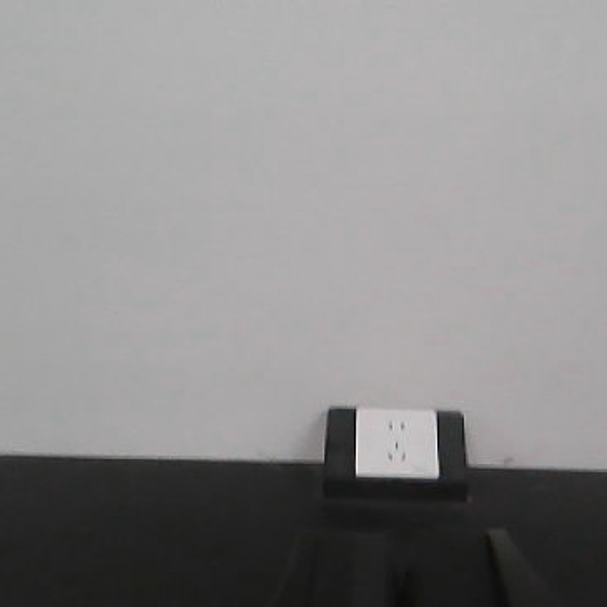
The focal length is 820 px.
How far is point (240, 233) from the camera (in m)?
0.819
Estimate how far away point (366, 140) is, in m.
0.795
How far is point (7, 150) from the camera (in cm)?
78.6
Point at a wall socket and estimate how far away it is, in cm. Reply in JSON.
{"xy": [394, 439], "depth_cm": 84.5}
